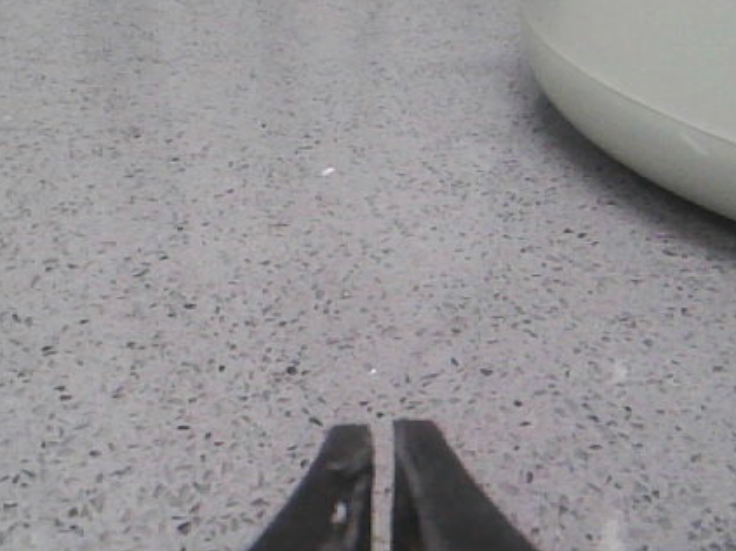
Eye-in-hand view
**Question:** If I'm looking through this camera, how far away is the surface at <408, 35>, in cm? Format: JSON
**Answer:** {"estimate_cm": 39.1}

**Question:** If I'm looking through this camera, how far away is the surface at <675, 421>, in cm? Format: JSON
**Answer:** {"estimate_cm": 19.5}

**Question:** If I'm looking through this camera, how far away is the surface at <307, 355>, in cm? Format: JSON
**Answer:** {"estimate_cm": 20.4}

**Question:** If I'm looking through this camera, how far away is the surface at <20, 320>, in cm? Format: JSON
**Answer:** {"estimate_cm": 20.7}

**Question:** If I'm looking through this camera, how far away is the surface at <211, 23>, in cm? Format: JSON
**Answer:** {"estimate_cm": 38.4}

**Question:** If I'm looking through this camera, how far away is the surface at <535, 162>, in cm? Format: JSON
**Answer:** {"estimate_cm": 29.5}

